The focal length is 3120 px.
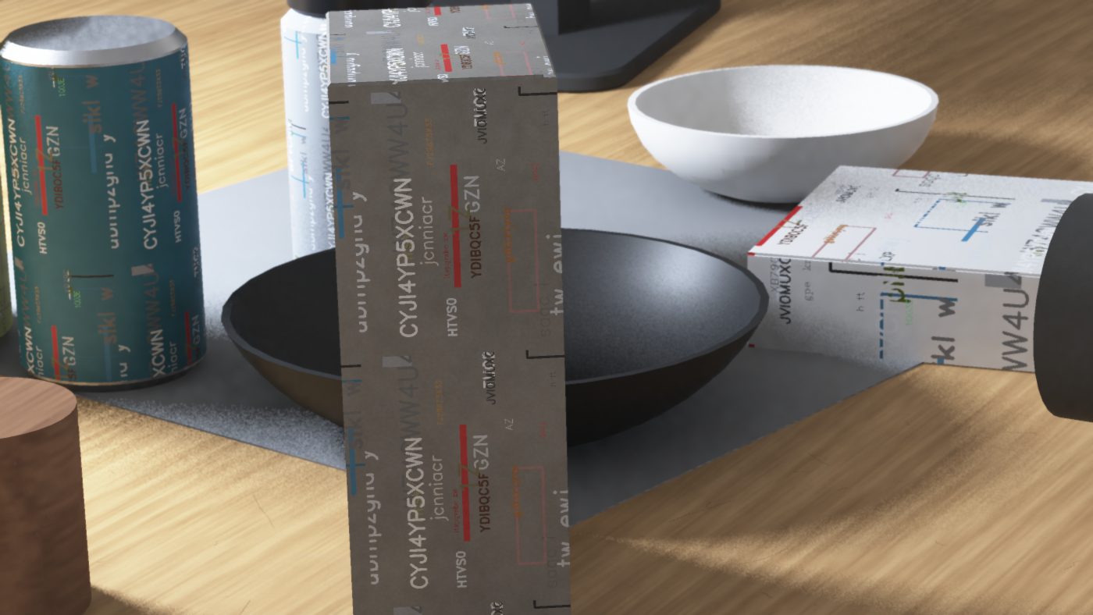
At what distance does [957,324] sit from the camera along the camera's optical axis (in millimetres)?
1089

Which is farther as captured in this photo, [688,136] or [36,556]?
[688,136]

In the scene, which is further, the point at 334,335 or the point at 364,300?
the point at 334,335

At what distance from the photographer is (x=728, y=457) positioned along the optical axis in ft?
3.32

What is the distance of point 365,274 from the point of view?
32.64 inches

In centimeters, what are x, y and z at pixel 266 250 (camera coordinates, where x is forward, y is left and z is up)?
(125.5, 11.3, 2.3)

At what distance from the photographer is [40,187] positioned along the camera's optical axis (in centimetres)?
106.8

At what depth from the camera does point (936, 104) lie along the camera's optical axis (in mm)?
1303

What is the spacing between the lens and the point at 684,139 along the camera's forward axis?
1.27 metres

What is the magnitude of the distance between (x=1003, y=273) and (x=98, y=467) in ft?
1.04

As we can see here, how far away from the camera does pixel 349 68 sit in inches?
32.69

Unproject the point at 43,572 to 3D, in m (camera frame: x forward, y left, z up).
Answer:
(0.883, 0.142, -0.075)

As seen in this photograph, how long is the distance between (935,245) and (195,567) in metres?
0.32

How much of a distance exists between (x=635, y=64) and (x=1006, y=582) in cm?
65.8

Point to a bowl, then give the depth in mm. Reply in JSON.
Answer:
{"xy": [780, 113], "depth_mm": 1376}

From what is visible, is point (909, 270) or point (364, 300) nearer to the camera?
point (364, 300)

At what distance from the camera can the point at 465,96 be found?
817 mm

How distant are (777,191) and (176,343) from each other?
299 millimetres
